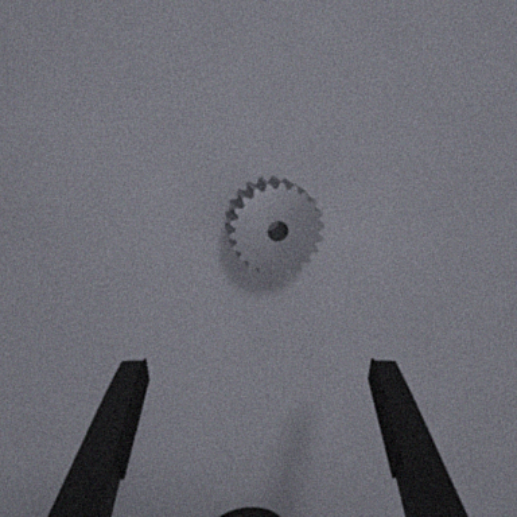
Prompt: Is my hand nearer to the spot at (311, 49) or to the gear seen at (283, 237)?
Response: gear seen at (283, 237)

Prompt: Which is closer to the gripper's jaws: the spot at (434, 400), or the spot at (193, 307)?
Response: spot at (193, 307)

